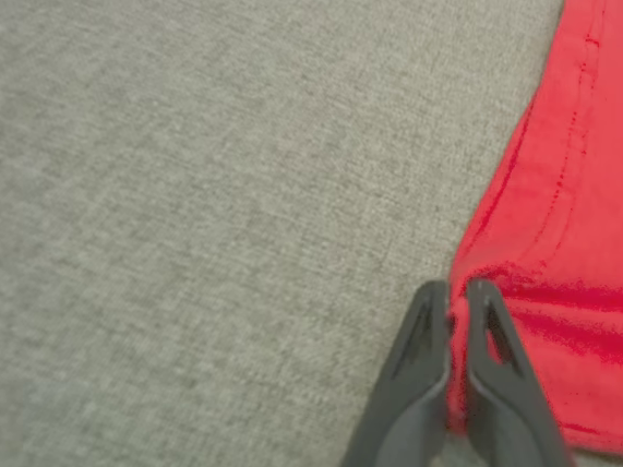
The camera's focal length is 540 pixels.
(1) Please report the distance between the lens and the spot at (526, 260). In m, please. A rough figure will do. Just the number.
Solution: 0.11
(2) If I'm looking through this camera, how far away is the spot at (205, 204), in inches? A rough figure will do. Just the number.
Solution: 4
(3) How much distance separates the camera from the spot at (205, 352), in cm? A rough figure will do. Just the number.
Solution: 9
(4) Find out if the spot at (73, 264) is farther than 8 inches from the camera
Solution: No
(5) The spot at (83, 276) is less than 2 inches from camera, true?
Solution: No
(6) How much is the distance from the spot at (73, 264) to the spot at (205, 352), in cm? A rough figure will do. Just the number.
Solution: 3
